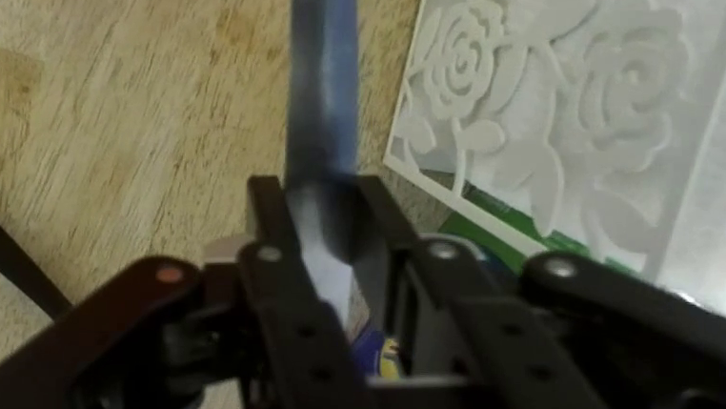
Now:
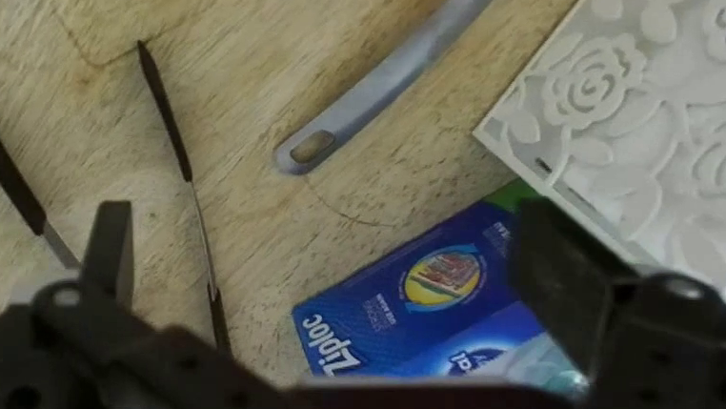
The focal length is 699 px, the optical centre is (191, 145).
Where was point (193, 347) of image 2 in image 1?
on the gripper
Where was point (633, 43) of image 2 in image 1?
out of view
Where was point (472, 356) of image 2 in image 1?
out of view
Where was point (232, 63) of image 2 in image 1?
[78, 187]
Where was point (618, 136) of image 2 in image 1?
[502, 108]
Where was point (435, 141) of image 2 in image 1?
hidden
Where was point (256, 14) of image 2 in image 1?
[79, 127]
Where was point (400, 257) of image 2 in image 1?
[372, 335]
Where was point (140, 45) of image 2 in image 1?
out of view
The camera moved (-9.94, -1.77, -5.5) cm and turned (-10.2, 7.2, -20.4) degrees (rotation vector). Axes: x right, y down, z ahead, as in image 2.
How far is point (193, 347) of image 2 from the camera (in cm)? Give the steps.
In image 1: it moves with the camera, so can't triangulate
Depth: about 9.5 cm
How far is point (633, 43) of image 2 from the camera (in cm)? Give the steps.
In image 1: out of view, so can't triangulate
Depth: about 30.4 cm
